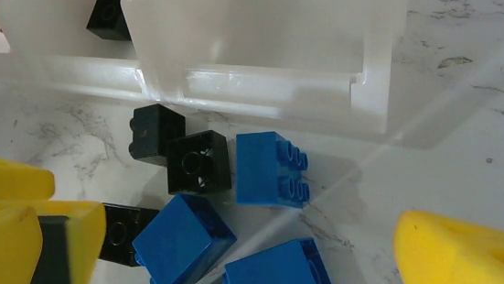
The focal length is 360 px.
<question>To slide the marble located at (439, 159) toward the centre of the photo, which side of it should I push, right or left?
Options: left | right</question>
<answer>right</answer>
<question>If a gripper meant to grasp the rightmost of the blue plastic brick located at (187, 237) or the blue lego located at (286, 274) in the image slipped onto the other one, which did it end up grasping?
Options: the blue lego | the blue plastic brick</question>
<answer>the blue plastic brick</answer>
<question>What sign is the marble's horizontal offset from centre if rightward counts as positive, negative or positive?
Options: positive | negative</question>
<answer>positive</answer>
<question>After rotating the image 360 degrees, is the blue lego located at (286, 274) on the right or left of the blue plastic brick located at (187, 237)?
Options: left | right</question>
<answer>right</answer>
